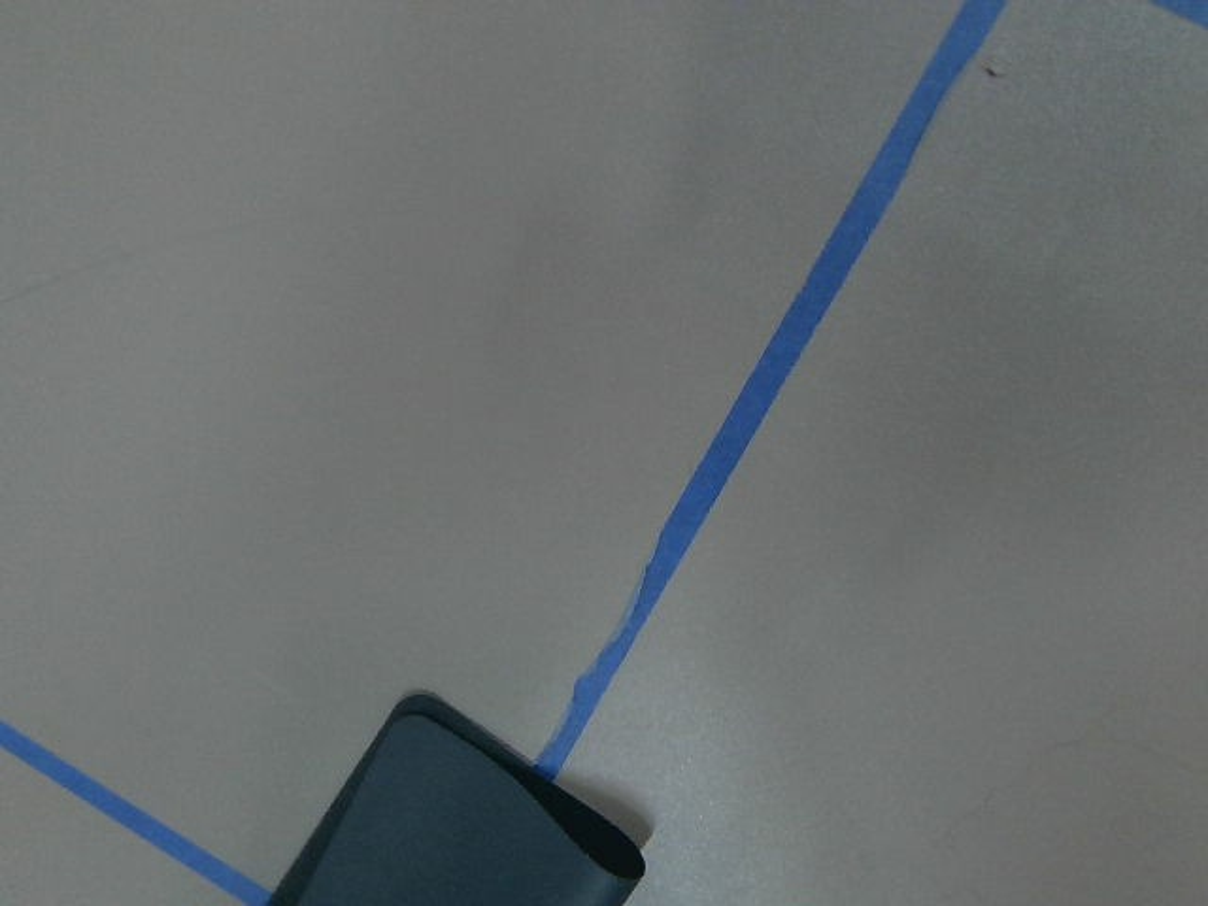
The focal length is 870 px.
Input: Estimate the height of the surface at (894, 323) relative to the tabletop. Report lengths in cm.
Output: 0.0 centimetres
